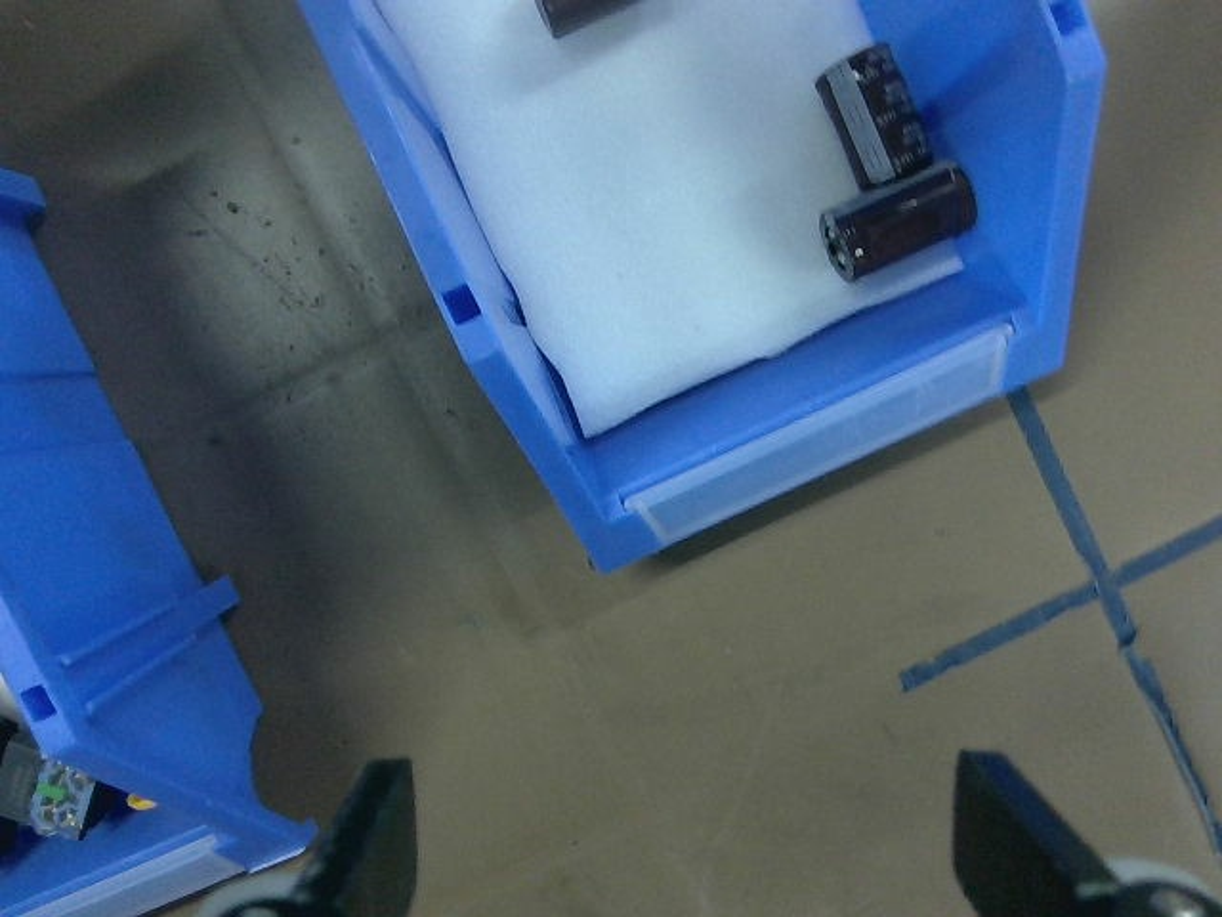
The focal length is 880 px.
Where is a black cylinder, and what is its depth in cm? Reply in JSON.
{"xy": [892, 220], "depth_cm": 34.6}
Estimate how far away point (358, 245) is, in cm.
38.4
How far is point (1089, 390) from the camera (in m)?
0.40
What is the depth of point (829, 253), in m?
0.37
